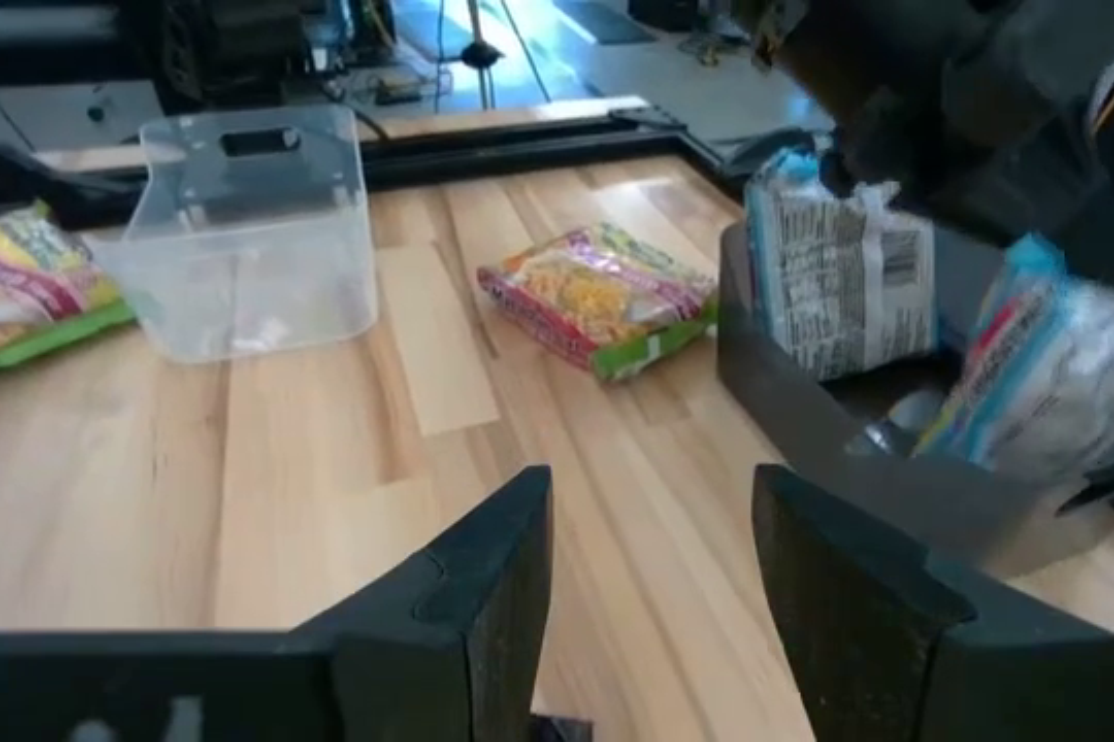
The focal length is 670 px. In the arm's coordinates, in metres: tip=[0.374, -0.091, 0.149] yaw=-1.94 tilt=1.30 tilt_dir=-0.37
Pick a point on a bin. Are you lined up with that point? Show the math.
Bin: pixel (778, 392)
Where the gripper would land, going straight down: below the image
Gap right in the image: about 0.078 m
Gap up in the image: about 0.179 m
Image right, in the arm's axes = (cos(yaw), sin(yaw)) = (cos(-1.94), sin(-1.94)) = (-0.361, -0.933)
Image up, in the arm's axes = (-sin(yaw), cos(yaw)) = (0.933, -0.361)
Move = gap right * image right + gap up * image up = 0.078 * (-0.361, -0.933) + 0.179 * (0.933, -0.361) = (0.139, -0.137) m
Target = tip + move = (0.374, -0.091) + (0.139, -0.137) = (0.513, -0.228) m
Length of the move = sqrt(0.139^2 + (-0.137)^2) = 0.195 m
Lined up (within 0.02 m)? 0.195 >= 0.02, so no
